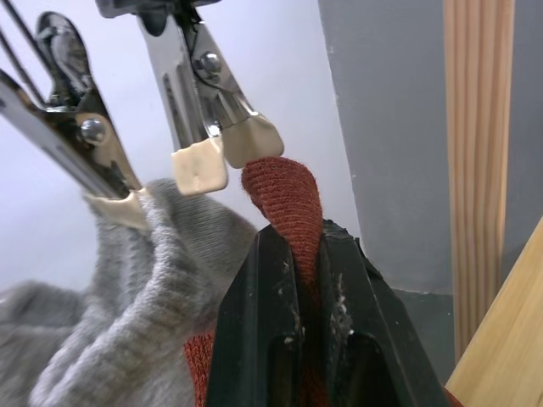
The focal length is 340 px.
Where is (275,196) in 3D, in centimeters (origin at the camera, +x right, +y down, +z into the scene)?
(0.1, -0.3, 8.4)

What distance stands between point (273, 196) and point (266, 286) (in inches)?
1.00

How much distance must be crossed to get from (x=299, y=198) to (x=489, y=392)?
20.8cm

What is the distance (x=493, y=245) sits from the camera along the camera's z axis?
35.2 centimetres

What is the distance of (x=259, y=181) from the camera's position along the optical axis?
0.087m

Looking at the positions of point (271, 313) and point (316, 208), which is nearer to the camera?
point (271, 313)

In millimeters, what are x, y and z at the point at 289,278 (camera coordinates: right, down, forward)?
(4, 14, 68)

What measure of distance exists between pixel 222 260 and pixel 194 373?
1.53 inches

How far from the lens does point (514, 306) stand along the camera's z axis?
0.244 metres

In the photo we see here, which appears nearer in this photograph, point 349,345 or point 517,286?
point 349,345

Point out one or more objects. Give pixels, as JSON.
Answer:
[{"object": "end clip", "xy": [222, 153]}]

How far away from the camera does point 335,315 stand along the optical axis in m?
0.063

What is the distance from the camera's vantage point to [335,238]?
0.079m

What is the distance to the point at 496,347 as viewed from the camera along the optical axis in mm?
225

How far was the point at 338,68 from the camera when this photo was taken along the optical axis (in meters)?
0.869

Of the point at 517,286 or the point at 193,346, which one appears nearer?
the point at 193,346

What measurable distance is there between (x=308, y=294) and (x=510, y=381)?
0.211m

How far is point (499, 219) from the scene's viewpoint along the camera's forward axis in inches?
13.27
